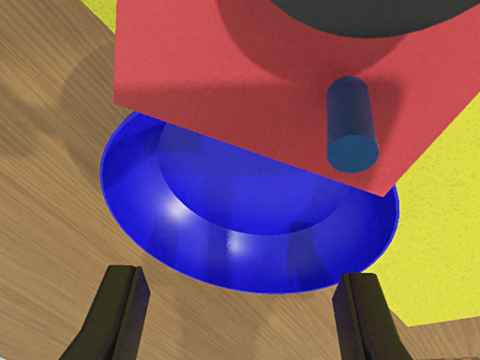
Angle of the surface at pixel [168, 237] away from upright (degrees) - 24°
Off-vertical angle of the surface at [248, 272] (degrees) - 20°
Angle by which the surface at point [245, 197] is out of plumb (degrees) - 90°
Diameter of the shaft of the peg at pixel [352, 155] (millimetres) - 8 millimetres
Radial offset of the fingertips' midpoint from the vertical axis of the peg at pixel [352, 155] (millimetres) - 74 millimetres
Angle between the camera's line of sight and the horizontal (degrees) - 45°
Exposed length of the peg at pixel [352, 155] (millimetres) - 19 millimetres
